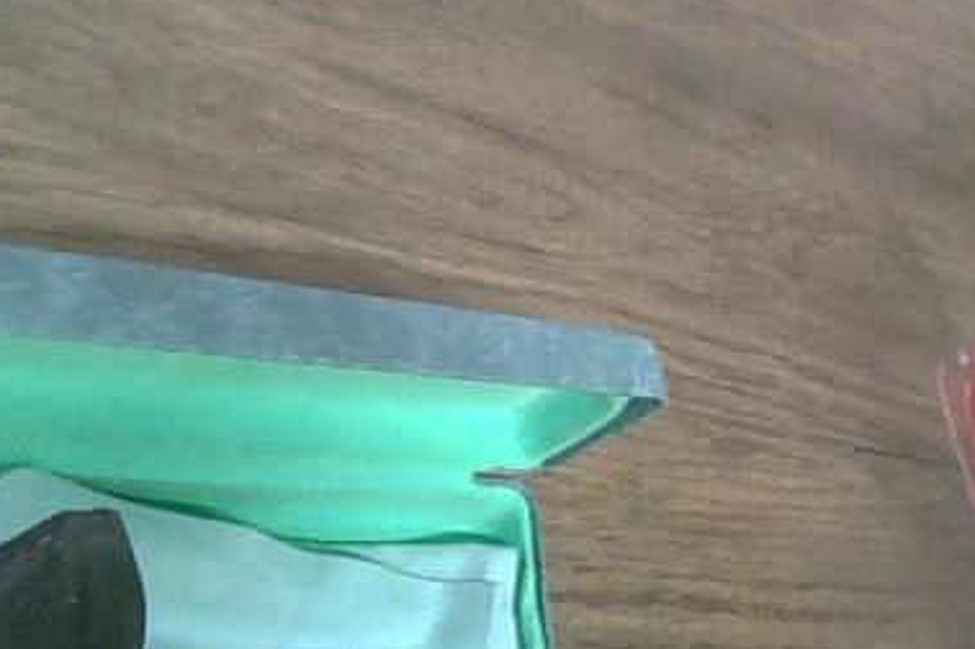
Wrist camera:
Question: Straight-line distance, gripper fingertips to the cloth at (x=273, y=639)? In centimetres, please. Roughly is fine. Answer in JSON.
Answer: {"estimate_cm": 16}

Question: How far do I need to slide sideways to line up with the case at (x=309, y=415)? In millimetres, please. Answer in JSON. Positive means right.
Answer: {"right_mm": -67}

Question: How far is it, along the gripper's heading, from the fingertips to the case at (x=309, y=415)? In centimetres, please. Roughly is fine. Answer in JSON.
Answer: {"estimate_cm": 12}

